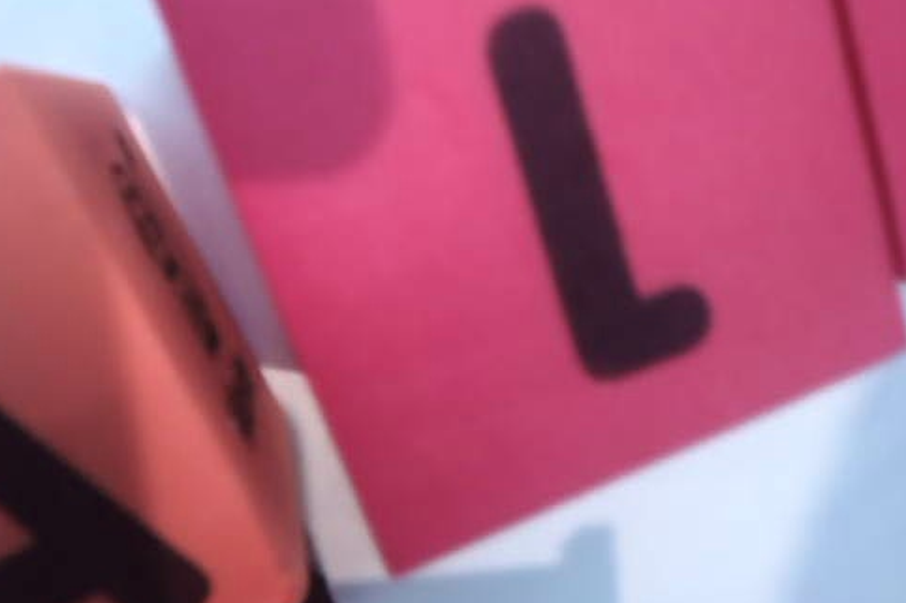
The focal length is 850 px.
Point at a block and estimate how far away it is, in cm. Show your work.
Position in the image: (529, 109)
Opposite edges: (268, 280), (839, 28)
Size in pixels = sqrt((839 - 268)^2 + (280 - 28)^2) = 624 px
Actual size ≈ 4.9 cm
Distance from the camera = focal length * actual size / size in pixels = 850 * 4.9 / 624 = 6.7 cm
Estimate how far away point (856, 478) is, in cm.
13.6
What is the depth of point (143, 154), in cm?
11.0
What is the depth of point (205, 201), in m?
0.114
